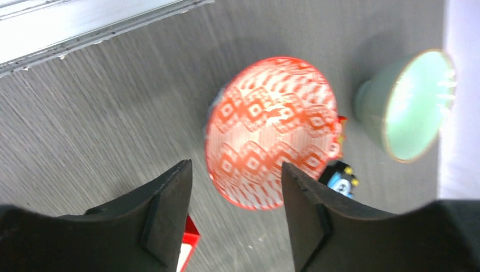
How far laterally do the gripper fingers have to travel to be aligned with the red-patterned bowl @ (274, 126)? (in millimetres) 35 millimeters right
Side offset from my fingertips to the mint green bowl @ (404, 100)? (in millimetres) 197 millimeters right
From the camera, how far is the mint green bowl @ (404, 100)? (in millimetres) 286 millimeters
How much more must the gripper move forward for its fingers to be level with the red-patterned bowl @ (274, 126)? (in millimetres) 75 millimeters
